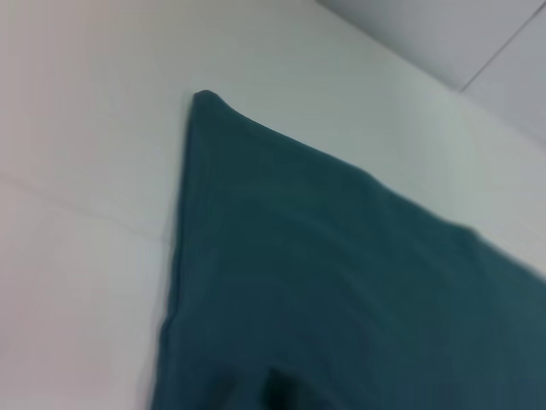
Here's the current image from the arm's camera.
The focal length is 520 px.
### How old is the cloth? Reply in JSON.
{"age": null, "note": "can't tell from the photo"}

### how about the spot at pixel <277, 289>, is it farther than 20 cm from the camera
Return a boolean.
true

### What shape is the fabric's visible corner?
Pointed, with a rounded tip

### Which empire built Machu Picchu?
The Inca Empire built Machu Picchu.

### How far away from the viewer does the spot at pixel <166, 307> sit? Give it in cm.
28.5 cm

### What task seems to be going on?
Possibly handling or folding fabric

